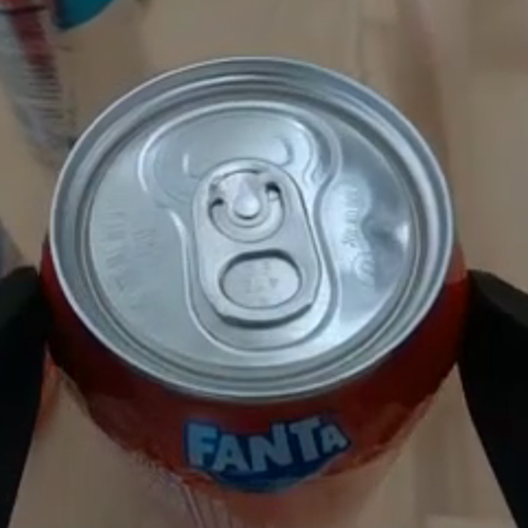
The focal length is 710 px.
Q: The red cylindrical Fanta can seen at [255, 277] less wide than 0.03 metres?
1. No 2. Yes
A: 1
